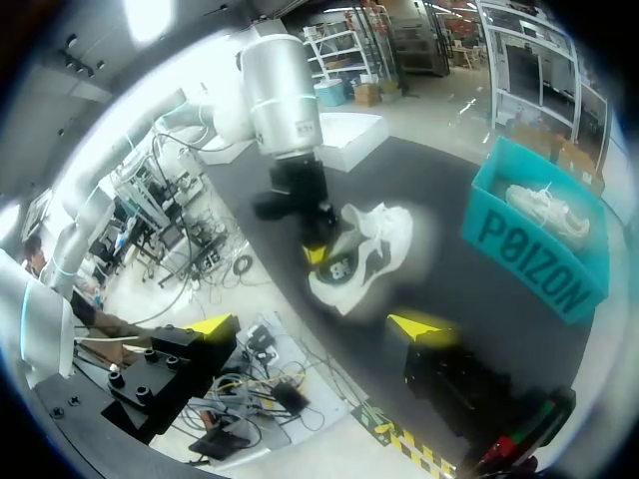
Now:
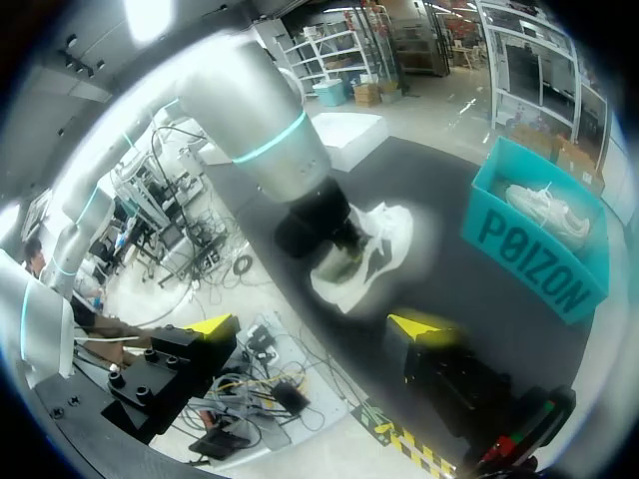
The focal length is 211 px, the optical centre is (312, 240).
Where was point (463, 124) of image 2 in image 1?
[463, 124]
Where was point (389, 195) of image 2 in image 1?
[389, 195]
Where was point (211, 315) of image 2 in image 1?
[211, 315]
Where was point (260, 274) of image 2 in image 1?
[259, 274]
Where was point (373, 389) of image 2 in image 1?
[374, 389]
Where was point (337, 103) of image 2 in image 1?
[337, 103]
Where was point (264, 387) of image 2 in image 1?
[264, 387]
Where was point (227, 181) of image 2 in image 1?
[227, 181]
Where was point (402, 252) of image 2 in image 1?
[402, 254]
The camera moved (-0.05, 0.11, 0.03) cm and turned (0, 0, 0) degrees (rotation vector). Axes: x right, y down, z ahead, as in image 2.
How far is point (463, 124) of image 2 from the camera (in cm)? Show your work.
Match in image 1: (463, 124)
Lens distortion: too large to triangulate
Depth ≈ 181.9 cm
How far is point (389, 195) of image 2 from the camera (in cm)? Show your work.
Match in image 1: (389, 195)
Lens distortion: small
Corrected for the turn = (389, 195) rotated by (0, 0, 0) degrees = (389, 195)
Shift in x = 389 - 389 = 0 px, too small to triangulate
Depth ≈ 57.5 cm
